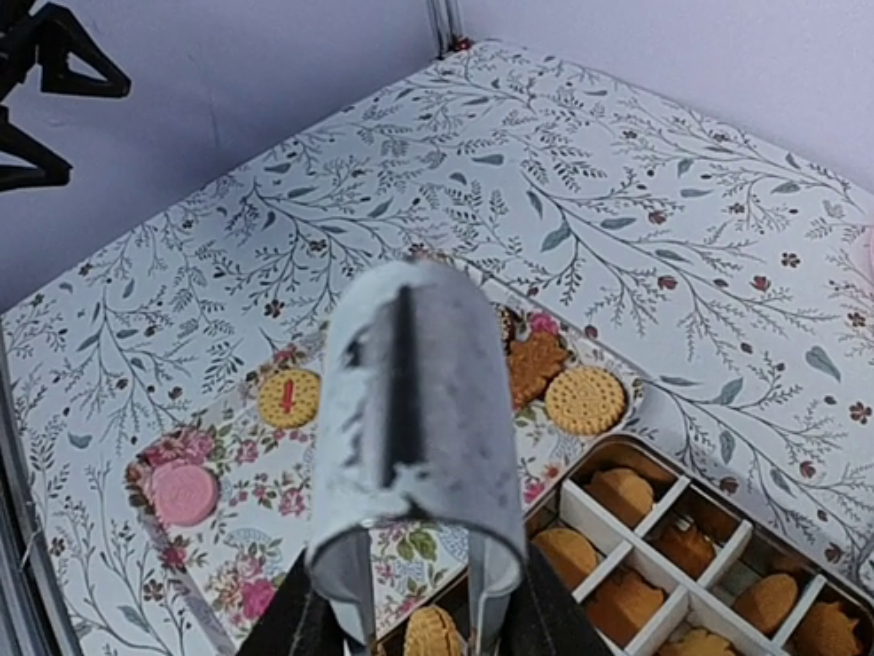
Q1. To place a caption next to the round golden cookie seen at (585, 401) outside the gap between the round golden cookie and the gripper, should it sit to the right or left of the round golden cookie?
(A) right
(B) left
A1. A

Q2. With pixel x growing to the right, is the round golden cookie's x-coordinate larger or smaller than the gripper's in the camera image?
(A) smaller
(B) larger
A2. B

